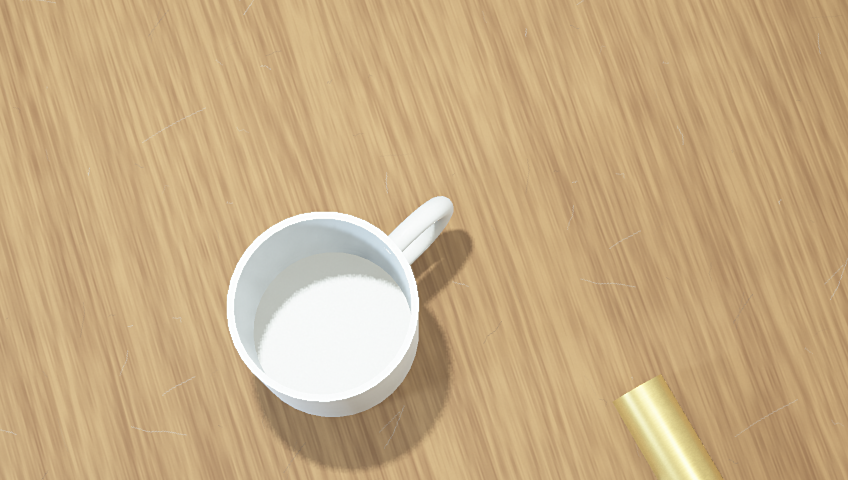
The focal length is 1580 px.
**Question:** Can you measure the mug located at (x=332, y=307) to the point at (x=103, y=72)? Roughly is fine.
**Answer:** 7 inches

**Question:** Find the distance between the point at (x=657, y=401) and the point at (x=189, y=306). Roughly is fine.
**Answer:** 9 inches

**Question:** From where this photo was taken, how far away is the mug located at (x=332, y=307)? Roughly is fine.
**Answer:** 30 inches

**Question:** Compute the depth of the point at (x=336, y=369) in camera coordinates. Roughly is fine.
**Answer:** 30 inches

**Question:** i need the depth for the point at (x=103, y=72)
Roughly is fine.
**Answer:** 31 inches

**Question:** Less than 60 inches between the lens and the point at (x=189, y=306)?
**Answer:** yes

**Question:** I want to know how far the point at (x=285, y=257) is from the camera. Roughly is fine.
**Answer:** 30 inches

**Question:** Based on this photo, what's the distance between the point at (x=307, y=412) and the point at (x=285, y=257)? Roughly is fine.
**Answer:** 3 inches

